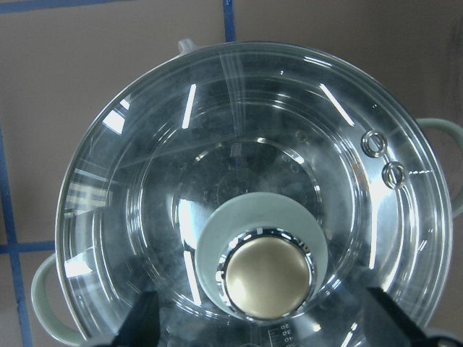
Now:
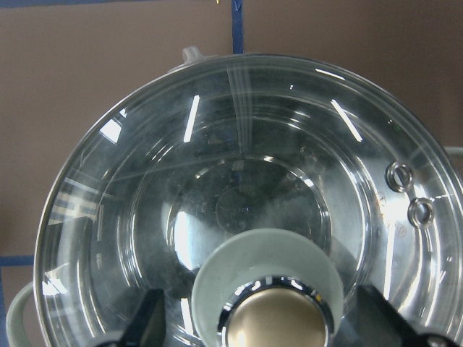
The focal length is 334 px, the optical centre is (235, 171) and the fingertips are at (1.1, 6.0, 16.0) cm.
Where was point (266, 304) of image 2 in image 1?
[257, 250]
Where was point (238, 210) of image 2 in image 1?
[236, 188]
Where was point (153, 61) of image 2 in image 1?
[151, 54]
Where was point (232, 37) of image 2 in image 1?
[224, 28]
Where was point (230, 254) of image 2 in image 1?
[225, 215]
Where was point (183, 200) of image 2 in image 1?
[185, 182]
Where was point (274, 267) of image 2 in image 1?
[264, 224]
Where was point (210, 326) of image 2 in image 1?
[211, 279]
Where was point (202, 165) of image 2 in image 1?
[201, 148]
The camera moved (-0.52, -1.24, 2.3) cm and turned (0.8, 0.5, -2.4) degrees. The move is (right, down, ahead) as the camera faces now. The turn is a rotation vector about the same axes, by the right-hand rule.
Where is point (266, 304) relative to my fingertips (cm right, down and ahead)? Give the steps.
Same point in image 1: (257, 250)
Lens distortion: small
Corrected for the turn = (257, 250) rotated by (-0.8, -0.5, 2.4) degrees = (251, 256)
Shift in y = 256 - 304 = -48 px
Pixels from centre = 256 - 171 = 85 px
Depth = (focal length * move down - pixels from centre * move ahead) / shift = (334 * (-1.24) - 85 * 2.3) / (-48) = (-414.16 - 195.5) / (-48) = -609.66 / (-48) = 12.7 cm
Right of the camera = (x - centre x) * depth / focal length = (266 - 235) * 12.7 / 334 = 1.2 cm
Down from the camera = (y - centre y) * depth / focal length = (304 - 171) * 12.7 / 334 = 5.1 cm
Offset = (right, down, depth) - fingertips = (1.2, 5.1, 12.7) - (1.1, 6.0, 16.0) = (0.1, -0.9, -3.3) cm
Would the fingertips close on that exact spot? maybe
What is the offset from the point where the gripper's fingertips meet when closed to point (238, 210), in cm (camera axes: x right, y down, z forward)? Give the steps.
Same point in image 1: (236, 188)
Lens distortion: small
Corrected for the turn = (236, 188) rotated by (-0.8, -0.5, 2.4) degrees = (232, 193)
Shift in y = 193 - 210 = -17 px
Pixels from centre = 193 - 171 = 22 px
Depth = (focal length * move down - pixels from centre * move ahead) / shift = (334 * (-1.24) - 22 * 2.3) / (-17) = (-414.16 - 50.6) / (-17) = -464.76 / (-17) = 27.3 cm
Right of the camera = (x - centre x) * depth / focal length = (238 - 235) * 27.3 / 334 = 0.2 cm
Down from the camera = (y - centre y) * depth / focal length = (210 - 171) * 27.3 / 334 = 3.2 cm
Offset = (right, down, depth) - fingertips = (0.2, 3.2, 27.3) - (1.1, 6.0, 16.0) = (-0.9, -2.8, 11.3) cm
Would the fingertips close on that exact spot? no
